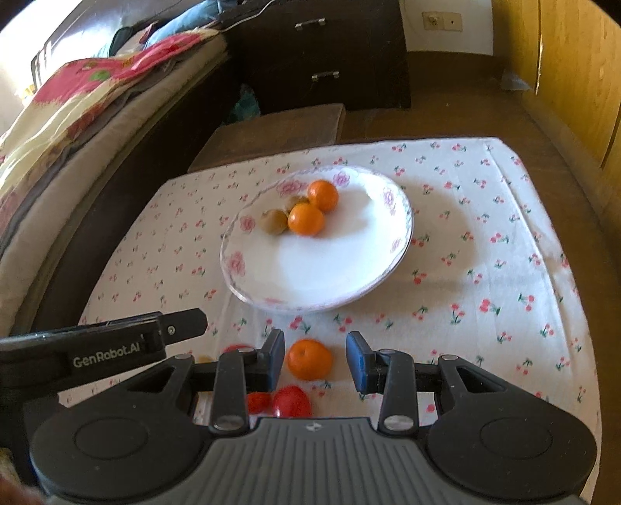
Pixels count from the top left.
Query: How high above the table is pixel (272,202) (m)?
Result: 0.018m
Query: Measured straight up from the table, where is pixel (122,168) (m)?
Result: 0.073m
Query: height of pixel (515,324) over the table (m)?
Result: 0.000m
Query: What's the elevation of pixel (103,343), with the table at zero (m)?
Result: 0.150m
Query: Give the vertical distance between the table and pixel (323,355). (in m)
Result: 0.019m
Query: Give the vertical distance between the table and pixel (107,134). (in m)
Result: 0.146m
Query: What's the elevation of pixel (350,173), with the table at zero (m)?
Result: 0.025m
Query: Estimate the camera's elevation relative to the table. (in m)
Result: 0.218m
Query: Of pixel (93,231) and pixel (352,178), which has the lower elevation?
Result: Pixel (352,178)
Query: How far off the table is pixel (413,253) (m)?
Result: 0.000m
